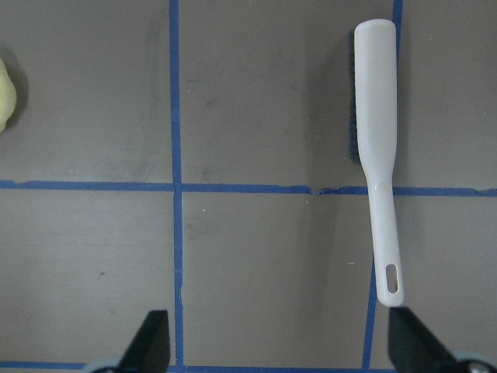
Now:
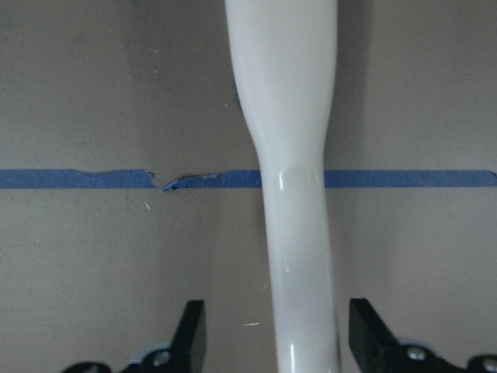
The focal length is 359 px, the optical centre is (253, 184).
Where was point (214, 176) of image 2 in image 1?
[338, 189]
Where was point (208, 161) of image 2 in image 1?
[335, 182]
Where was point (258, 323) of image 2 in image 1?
[354, 263]
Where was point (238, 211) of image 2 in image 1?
[347, 205]
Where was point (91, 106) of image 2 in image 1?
[288, 158]
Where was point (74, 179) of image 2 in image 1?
[277, 189]
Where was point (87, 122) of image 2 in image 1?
[285, 165]
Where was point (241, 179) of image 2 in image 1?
[350, 190]
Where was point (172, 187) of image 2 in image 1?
[319, 193]
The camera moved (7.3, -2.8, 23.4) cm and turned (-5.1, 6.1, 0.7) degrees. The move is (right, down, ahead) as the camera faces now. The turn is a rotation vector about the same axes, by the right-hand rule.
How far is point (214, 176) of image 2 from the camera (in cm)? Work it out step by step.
Same point in image 1: (338, 189)
Lens distortion: small
Without the rotation = (338, 189) rotated by (5.1, -6.1, -0.7) degrees = (299, 156)
Parallax in x = 299 − 214 = 85 px
Pixels from centre = 299 − 253 = 46 px
Depth = (focal length × move right − pixels from centre × move ahead) ÷ parallax = (359 × 7.3 − 46 × 23.4) ÷ 85 = (2620.7 − 1076.4) ÷ 85 = 1544.3 ÷ 85 = 18.2 cm
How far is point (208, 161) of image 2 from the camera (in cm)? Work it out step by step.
Same point in image 1: (335, 182)
Lens distortion: small
Without the rotation = (335, 182) rotated by (5.1, -6.1, -0.7) degrees = (296, 149)
Parallax in x = 296 − 208 = 88 px
Pixels from centre = 296 − 253 = 43 px
Depth = (focal length × move right − pixels from centre × move ahead) ÷ parallax = (359 × 7.3 − 43 × 23.4) ÷ 88 = (2620.7 − 1006.2) ÷ 88 = 1614.5 ÷ 88 = 18.3 cm
